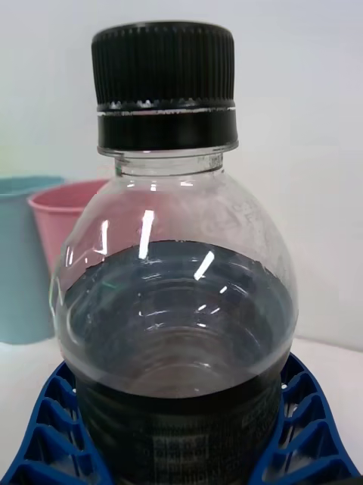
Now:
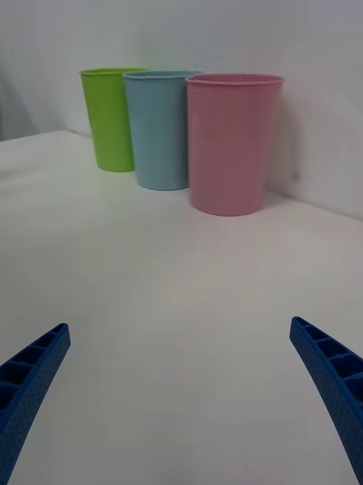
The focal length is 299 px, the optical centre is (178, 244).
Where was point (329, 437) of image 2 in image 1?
out of view
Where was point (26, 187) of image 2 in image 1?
out of view
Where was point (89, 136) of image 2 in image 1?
out of view
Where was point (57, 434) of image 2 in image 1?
out of view
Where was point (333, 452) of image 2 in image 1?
out of view
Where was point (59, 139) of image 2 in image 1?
out of view
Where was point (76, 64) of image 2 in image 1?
out of view
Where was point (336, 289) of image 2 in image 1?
out of view
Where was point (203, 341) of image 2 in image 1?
out of view
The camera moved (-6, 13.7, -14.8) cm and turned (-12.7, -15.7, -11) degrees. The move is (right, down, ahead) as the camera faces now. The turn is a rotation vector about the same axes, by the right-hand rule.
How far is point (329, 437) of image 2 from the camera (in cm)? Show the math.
Match in image 1: out of view, so can't triangulate
Depth ≈ 23.7 cm
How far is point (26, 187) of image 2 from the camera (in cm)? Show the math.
Match in image 1: out of view, so can't triangulate
Depth ≈ 67.8 cm
